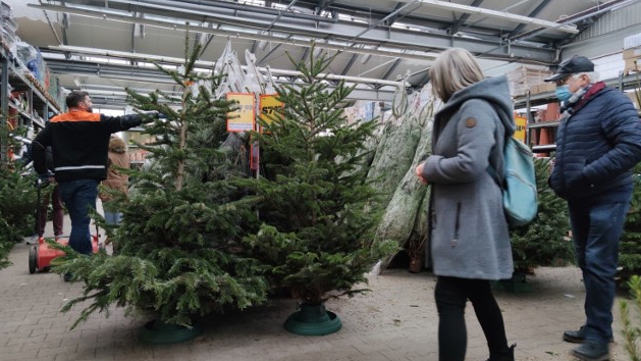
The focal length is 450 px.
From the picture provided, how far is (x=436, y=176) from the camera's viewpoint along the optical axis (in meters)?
2.04

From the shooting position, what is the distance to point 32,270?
4863mm

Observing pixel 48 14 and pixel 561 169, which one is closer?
pixel 561 169

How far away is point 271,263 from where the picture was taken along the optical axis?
2974mm

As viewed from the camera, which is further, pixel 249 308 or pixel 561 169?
pixel 249 308

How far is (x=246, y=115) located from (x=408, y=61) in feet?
33.8

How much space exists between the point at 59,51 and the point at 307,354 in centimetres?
1067

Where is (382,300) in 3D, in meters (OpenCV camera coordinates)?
(0.54, 1.04, 3.94)

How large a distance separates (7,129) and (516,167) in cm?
601

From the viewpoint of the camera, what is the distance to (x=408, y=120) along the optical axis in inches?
213

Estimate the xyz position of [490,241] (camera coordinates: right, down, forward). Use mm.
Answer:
(742, 265, 1975)

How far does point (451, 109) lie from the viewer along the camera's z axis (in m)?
2.12

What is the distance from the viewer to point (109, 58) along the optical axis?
11.1 metres

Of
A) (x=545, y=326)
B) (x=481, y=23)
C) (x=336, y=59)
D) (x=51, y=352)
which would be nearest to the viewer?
(x=51, y=352)

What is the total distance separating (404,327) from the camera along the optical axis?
3.22 meters

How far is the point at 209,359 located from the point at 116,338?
0.78 m

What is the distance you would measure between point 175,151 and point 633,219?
3702 mm

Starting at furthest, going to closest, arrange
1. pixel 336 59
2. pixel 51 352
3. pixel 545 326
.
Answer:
pixel 336 59
pixel 545 326
pixel 51 352

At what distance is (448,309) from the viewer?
6.67 feet

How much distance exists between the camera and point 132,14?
302 inches

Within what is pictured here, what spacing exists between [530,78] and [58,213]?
8.97 m

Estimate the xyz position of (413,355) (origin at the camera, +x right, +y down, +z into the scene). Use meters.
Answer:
(0.56, 1.05, 2.71)
